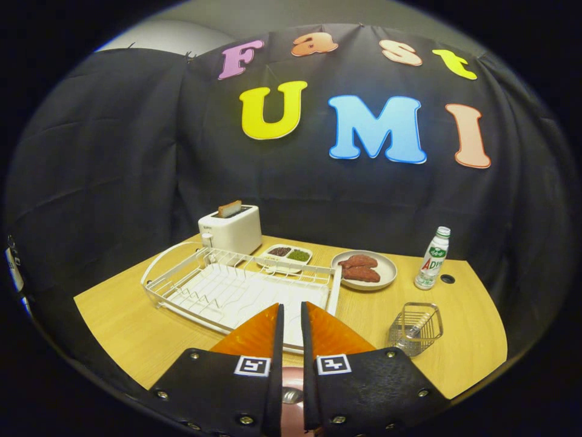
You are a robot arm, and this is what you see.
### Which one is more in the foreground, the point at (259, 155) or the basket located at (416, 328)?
The basket located at (416, 328), by the look of it.

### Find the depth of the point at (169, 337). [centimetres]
I'd estimate 27.7 centimetres.

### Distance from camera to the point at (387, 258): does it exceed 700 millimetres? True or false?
False

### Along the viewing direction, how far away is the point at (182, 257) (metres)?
The depth is 0.674 metres.

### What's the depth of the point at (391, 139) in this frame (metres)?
0.585 metres, roughly.

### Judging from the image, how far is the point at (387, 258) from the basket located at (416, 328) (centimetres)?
About 31.1 centimetres.

